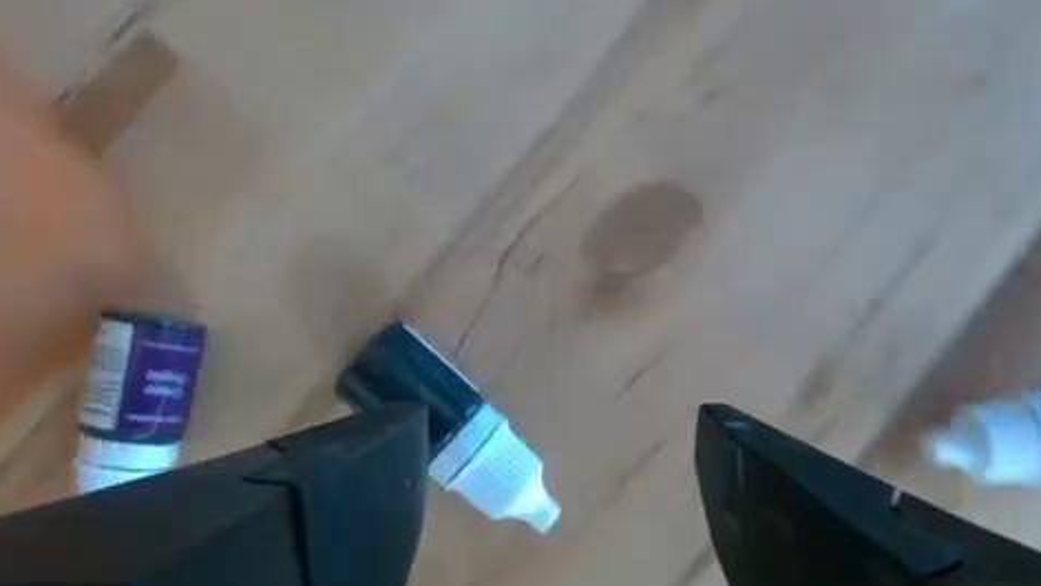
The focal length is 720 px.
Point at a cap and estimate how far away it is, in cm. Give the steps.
Location: (1008, 441)
Edge pixels: (1006, 401), (1006, 483)
Size in the image = 483 - 401 = 82 px
Actual size: about 1.6 cm
Depth = focal length * actual size / size in the image = 720 * 1.6 / 82 = 14.0 cm
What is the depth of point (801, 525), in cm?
7.6
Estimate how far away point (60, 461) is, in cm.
14.3
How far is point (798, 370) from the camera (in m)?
0.149
